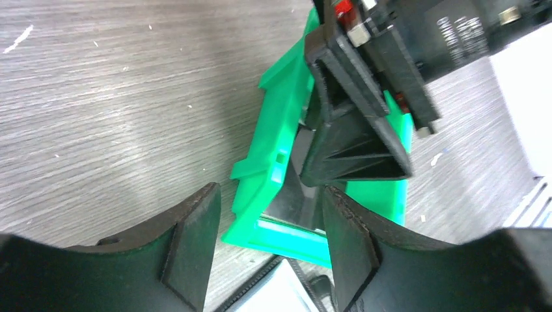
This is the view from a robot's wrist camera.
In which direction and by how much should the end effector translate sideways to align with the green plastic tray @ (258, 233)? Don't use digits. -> left by ten millimetres
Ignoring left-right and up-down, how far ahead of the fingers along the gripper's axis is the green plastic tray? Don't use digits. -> six millimetres
